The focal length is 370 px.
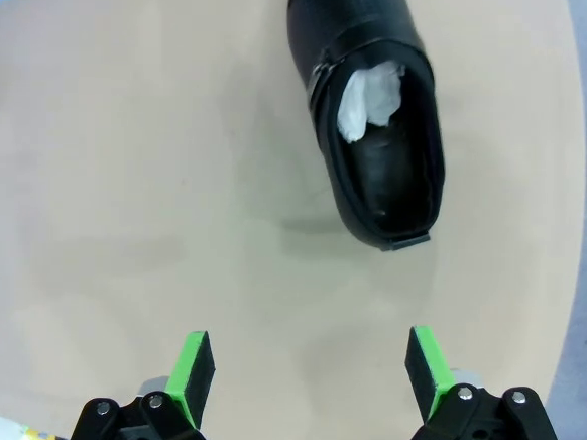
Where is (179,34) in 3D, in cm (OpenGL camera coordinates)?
(-9.9, 16.0, -27.9)

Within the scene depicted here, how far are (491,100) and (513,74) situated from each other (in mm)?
36

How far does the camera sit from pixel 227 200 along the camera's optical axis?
0.30 m

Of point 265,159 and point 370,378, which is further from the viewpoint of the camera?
point 370,378

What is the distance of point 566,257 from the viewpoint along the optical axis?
0.29 m

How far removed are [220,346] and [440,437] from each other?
287 mm

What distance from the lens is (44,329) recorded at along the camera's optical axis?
0.35 meters

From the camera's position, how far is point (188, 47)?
0.28m

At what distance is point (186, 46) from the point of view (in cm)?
28.0

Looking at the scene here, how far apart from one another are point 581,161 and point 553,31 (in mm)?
127

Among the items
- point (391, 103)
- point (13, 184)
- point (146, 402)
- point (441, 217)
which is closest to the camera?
point (146, 402)

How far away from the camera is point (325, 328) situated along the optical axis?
1.049ft

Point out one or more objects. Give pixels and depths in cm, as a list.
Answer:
- shoe [370, 115]: 23.8 cm
- table [134, 185]: 30.7 cm

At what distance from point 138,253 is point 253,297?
0.12 m

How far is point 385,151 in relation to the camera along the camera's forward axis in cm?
23.4

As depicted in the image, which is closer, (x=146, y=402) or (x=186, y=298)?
(x=146, y=402)

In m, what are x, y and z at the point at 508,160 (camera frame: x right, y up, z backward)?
(0.186, 0.053, -0.277)

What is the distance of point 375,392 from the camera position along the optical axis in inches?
13.00
